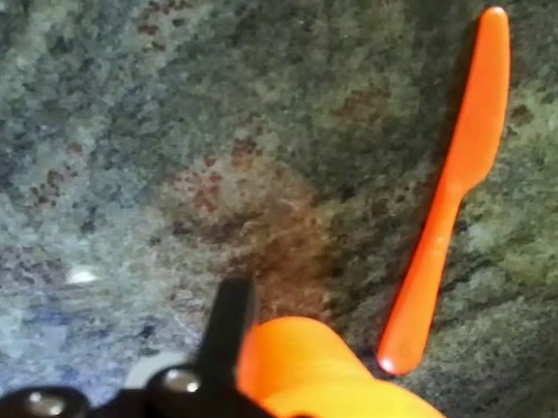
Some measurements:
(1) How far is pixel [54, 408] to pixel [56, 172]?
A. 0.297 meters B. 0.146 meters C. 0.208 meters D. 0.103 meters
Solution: C.
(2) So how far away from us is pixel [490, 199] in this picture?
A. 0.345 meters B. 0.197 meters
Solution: A.
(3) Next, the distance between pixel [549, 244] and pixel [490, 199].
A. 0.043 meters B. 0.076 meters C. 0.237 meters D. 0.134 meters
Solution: A.
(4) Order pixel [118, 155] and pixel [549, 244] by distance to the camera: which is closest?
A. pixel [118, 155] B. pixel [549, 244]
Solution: A.
